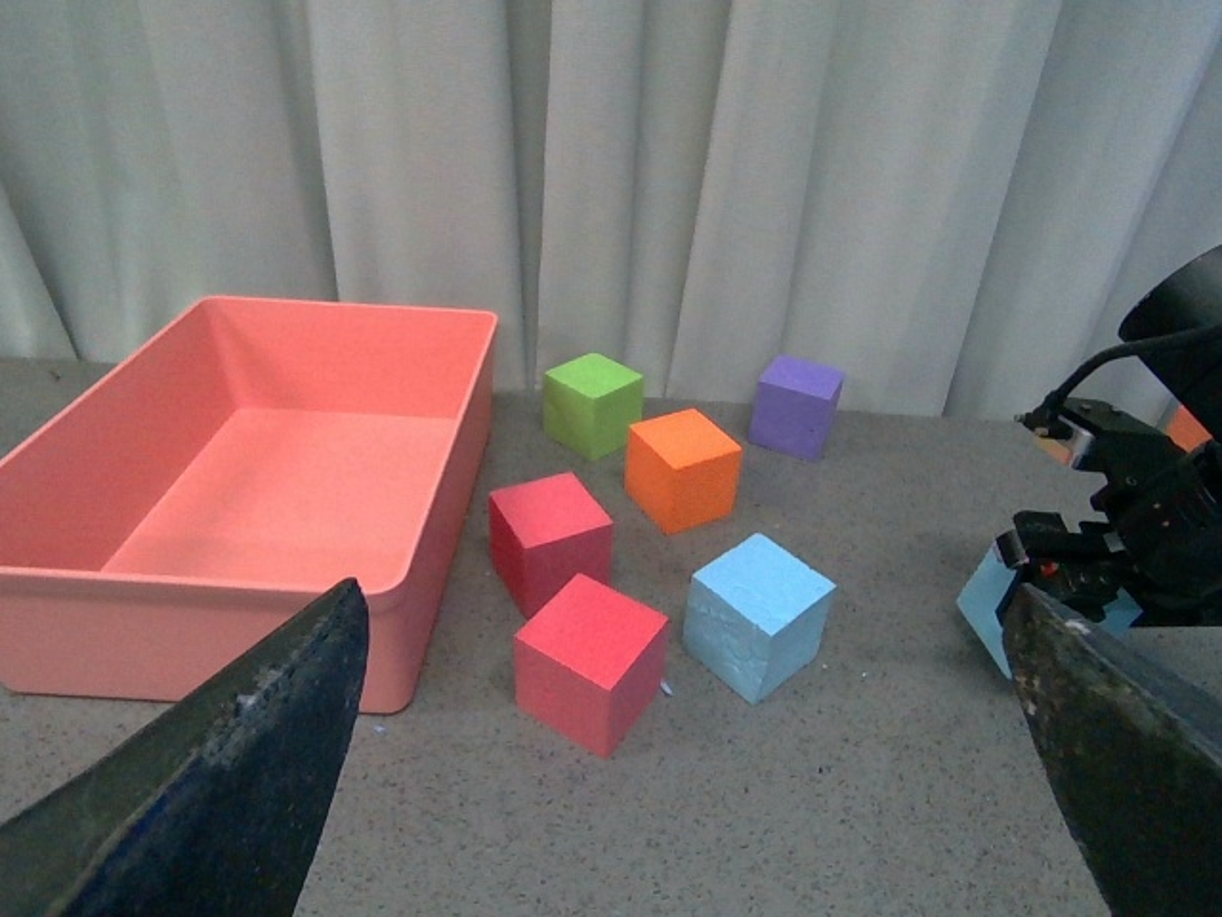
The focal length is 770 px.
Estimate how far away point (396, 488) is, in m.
0.584
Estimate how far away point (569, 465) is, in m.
0.629
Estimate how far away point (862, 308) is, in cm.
67.6
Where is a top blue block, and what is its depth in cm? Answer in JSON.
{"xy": [770, 587], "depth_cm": 42.7}
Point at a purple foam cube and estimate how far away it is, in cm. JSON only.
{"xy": [799, 390], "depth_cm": 62.9}
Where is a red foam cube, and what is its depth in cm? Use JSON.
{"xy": [548, 530], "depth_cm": 45.9}
